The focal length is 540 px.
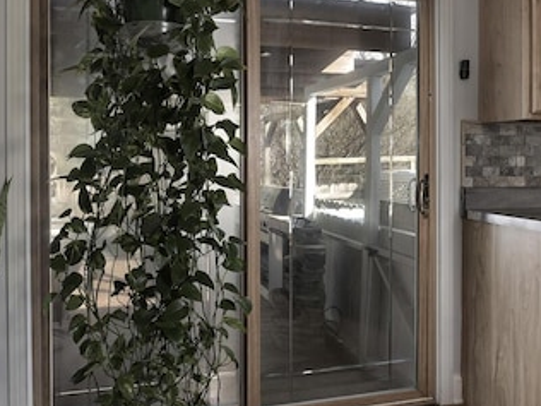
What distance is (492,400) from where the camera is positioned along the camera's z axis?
257cm

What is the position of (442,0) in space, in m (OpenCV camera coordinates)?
(0.82, -0.97, 2.55)

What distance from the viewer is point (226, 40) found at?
7.59 ft

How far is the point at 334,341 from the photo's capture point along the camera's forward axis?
2.65 meters

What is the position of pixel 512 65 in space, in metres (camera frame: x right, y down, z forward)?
(1.08, -0.62, 2.42)

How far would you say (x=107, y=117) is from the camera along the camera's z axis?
1703 mm

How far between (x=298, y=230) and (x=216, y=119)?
25.4 inches

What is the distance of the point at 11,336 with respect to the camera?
2087 millimetres

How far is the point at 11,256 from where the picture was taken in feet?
6.76

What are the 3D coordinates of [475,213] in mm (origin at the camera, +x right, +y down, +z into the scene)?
(967, 40, 2617)

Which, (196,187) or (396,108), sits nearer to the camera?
(196,187)

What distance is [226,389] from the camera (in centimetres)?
251

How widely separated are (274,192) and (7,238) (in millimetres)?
1118

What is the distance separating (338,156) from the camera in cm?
254

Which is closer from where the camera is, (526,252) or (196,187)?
(196,187)

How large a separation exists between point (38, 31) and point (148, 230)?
95 centimetres

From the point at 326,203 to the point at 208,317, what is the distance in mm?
744

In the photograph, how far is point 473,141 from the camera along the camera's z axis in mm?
2665

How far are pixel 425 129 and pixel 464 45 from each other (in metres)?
0.46

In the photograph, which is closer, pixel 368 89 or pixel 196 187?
pixel 196 187

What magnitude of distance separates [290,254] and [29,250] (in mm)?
1115
